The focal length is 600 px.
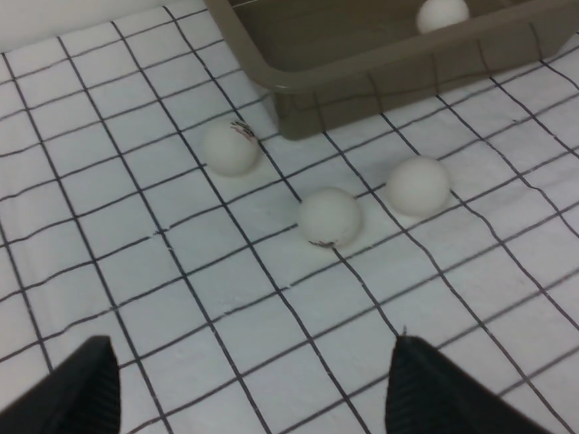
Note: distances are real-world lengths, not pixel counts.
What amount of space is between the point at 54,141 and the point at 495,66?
34.5cm

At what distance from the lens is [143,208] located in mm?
416

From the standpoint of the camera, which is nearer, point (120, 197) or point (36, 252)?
point (36, 252)

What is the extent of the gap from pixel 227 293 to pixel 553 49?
1.088 feet

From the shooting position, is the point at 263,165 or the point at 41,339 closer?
the point at 41,339

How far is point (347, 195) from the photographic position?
39.2 cm

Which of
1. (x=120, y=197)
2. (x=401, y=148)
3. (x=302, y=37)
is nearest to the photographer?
(x=120, y=197)

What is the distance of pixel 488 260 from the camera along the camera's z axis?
0.401 m

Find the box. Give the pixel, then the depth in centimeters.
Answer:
(379, 91), 43.6 centimeters

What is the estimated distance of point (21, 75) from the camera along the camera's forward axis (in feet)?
1.600

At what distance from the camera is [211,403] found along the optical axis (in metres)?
0.339

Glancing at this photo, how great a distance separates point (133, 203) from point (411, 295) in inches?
7.82

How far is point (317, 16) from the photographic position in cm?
53.4

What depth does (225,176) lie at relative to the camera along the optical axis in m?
0.433

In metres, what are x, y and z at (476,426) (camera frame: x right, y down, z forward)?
(0.025, 0.029, 0.084)

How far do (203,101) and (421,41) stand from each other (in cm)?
17.7

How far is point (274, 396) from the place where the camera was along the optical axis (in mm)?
344

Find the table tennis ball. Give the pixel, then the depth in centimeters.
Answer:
[231,148], 41.1 centimeters

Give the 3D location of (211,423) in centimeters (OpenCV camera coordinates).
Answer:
(-4.4, 11.6, 33.3)
